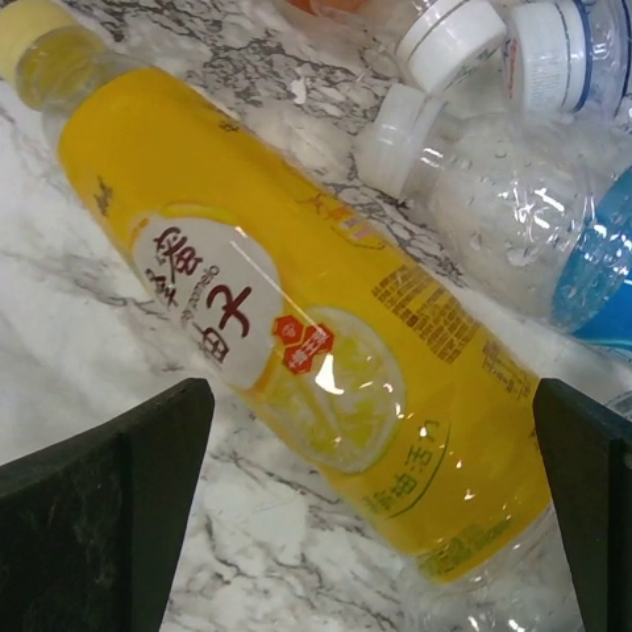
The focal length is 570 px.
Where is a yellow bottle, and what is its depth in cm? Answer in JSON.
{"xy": [389, 389], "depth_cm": 14.5}
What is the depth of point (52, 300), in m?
0.21
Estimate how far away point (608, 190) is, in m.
0.15
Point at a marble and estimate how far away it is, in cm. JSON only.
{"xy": [5, 339], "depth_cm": 21.5}
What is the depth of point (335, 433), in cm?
14.9
